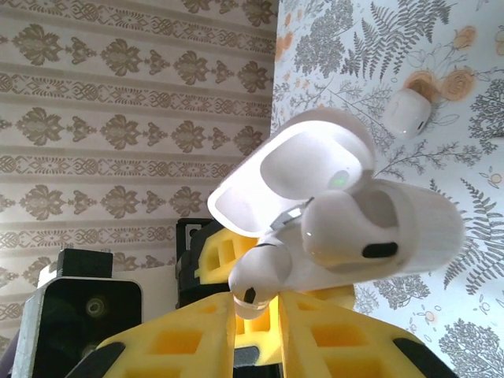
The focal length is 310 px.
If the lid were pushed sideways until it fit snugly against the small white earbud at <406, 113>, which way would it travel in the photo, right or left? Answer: right
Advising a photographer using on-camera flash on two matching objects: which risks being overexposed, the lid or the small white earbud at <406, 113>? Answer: the lid
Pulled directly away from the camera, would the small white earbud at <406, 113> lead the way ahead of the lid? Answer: yes
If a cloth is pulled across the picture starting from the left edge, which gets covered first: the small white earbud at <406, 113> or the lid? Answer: the lid
